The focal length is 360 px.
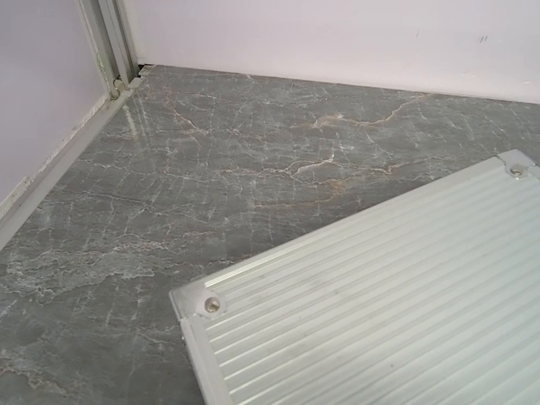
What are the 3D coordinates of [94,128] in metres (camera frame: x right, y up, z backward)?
(-0.165, 0.063, -0.350)

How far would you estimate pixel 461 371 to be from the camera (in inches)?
5.00

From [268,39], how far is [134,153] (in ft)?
0.67

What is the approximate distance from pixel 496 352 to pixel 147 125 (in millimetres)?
320

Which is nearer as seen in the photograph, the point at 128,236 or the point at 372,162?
the point at 128,236

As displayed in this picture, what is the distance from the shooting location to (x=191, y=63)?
45.6 centimetres

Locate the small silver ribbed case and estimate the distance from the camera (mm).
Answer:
(474,335), 136 mm

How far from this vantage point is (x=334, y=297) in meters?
0.15

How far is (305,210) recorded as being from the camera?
0.27 meters

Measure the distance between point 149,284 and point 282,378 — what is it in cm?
13.0

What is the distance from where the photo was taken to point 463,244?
16.7 centimetres

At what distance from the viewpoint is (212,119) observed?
14.07 inches

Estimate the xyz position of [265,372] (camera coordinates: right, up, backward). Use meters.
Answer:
(-0.001, -0.057, -0.127)

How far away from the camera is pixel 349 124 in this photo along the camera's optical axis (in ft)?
1.16

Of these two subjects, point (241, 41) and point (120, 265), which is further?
point (241, 41)

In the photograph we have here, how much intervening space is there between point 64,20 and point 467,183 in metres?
0.40

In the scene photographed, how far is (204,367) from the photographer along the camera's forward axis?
0.419ft

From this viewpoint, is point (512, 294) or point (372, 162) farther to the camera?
point (372, 162)
